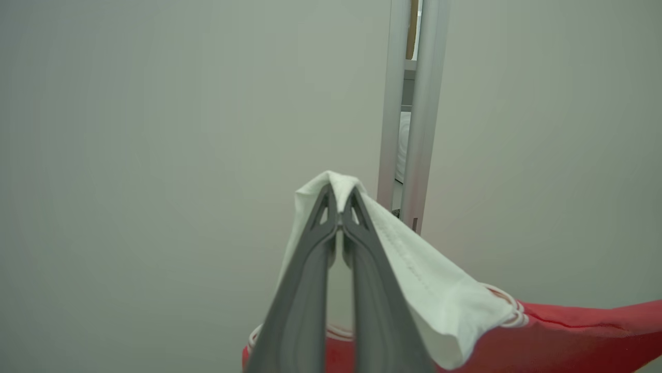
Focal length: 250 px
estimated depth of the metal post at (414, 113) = 39 centimetres
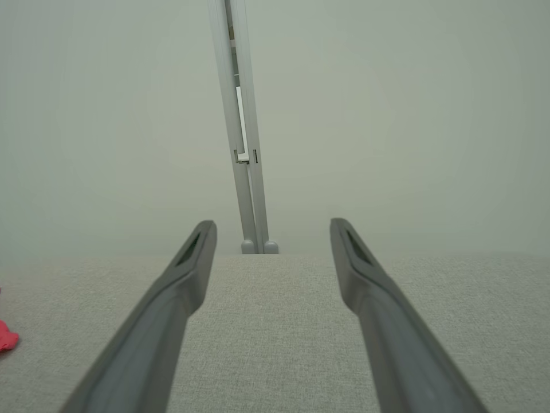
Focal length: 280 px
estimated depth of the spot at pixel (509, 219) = 70 centimetres
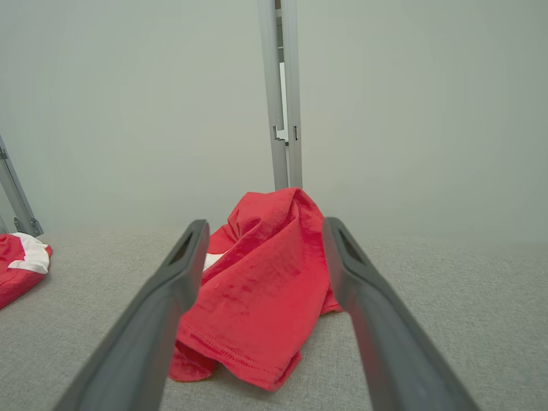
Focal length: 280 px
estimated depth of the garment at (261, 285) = 27 centimetres
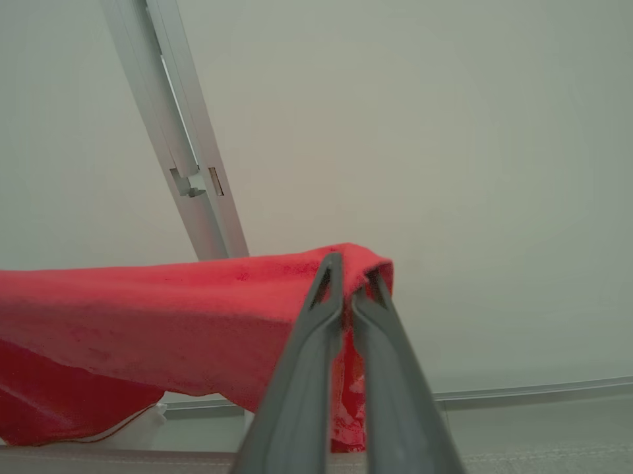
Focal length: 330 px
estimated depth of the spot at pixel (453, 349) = 47 centimetres
